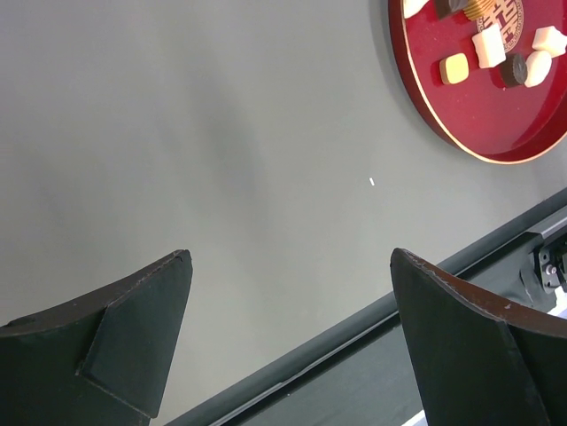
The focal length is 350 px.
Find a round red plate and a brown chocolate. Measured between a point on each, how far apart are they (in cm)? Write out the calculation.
Round red plate: at (507, 126), depth: about 38.8 cm
Brown chocolate: at (512, 68), depth: about 35.7 cm
Difference across the image: about 5.4 cm
Depth difference = 38.8 - 35.7 = 3.1 cm
Distance = sqrt(difference across the image^2 + depth difference^2) = sqrt(5.4^2 + 3.1^2) = 6.2 cm
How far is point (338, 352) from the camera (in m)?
0.355
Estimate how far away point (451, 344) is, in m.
0.093
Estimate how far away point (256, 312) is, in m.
0.304
